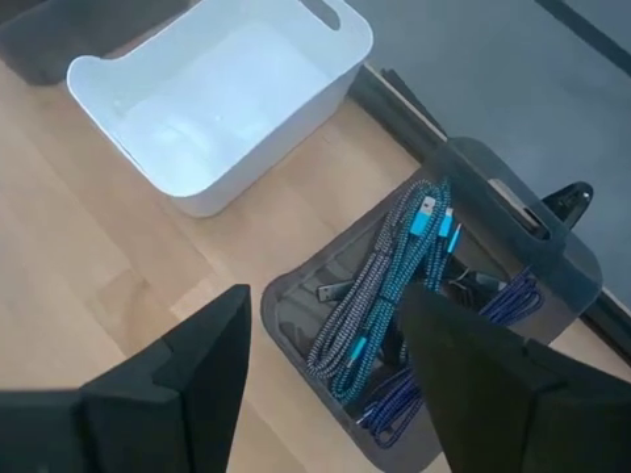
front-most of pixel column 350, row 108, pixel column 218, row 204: pixel column 218, row 204
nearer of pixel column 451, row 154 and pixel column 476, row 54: pixel column 451, row 154
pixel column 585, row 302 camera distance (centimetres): 31.3
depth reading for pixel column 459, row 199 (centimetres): 35.3
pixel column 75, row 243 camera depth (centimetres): 32.9
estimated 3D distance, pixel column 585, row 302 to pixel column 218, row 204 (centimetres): 27.2
